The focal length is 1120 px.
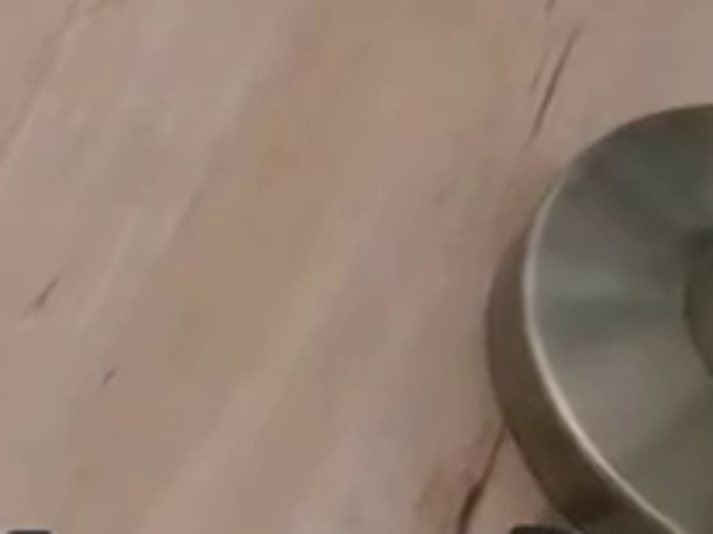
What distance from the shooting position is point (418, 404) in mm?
206

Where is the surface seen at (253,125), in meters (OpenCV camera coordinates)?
(-0.022, -0.028, 0.230)

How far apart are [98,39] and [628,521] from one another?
0.459ft

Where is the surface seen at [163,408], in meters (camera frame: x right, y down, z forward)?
(-0.034, 0.025, 0.194)

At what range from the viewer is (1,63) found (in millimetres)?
225

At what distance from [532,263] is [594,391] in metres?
0.026

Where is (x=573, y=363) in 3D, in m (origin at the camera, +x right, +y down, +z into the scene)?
(0.036, 0.017, 0.199)

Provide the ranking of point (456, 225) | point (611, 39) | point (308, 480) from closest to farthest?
point (308, 480), point (456, 225), point (611, 39)

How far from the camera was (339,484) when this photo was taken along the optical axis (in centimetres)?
19.4

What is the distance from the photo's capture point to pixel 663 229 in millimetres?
217

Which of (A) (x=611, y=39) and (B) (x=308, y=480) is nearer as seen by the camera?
(B) (x=308, y=480)

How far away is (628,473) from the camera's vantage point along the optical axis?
0.191m

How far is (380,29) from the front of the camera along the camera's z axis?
250 millimetres

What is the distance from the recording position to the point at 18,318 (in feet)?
0.646

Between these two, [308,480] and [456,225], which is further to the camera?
[456,225]

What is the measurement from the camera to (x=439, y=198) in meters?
0.230

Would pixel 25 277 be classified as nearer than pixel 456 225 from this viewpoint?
Yes

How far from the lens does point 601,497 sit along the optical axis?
0.629 feet

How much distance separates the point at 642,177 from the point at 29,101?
0.392 ft

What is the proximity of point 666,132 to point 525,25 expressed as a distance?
0.046 metres

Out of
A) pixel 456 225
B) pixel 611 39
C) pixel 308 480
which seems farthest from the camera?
pixel 611 39

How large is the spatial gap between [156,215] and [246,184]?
0.063ft

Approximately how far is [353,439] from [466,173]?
2.53 inches
